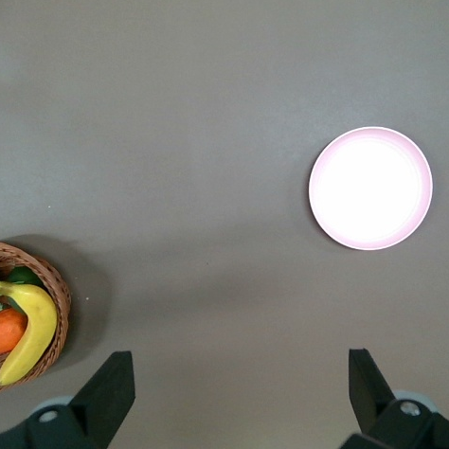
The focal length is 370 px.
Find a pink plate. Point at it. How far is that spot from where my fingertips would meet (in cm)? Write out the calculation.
Where the fingertips would meet: at (241, 356), depth ~ 16.4 cm
Pink plate: at (371, 176), depth ~ 59.3 cm
Ahead = object depth - fingertip depth = 59.3 - 16.4 = 42.9 cm
Right of the fingertips ~ 18.3 cm
Down from the fingertips ~ -13.5 cm
Total distance = sqrt(ahead**2 + right**2 + down**2) = sqrt(42.9**2 + 18.3**2 + (-13.5)**2) = 48.6 cm
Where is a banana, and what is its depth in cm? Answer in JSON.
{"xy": [34, 301], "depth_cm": 52.9}
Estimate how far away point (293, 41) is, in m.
0.58
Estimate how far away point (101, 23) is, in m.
0.58
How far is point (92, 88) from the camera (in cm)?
59.7
